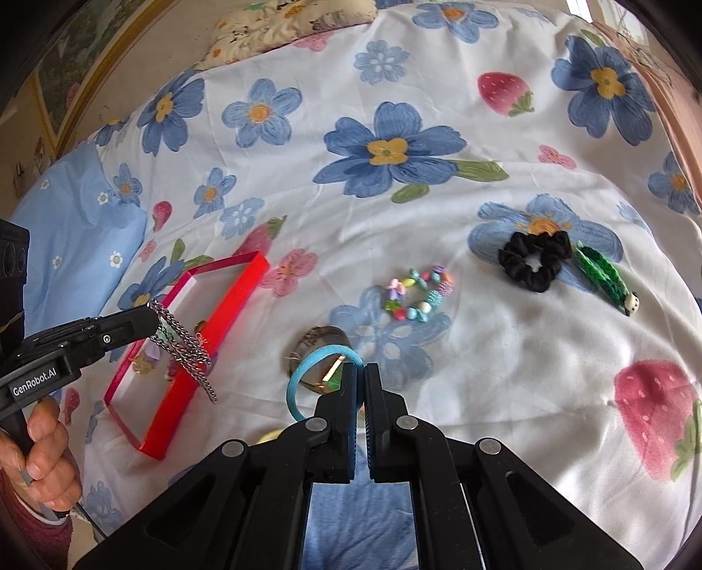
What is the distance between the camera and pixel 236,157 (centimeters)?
about 51.6 cm
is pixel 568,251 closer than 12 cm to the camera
no
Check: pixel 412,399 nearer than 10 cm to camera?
no
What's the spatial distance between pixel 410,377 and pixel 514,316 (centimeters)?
about 9.7 cm
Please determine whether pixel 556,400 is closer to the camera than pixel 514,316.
yes
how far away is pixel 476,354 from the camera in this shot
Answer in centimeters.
about 18.1 cm
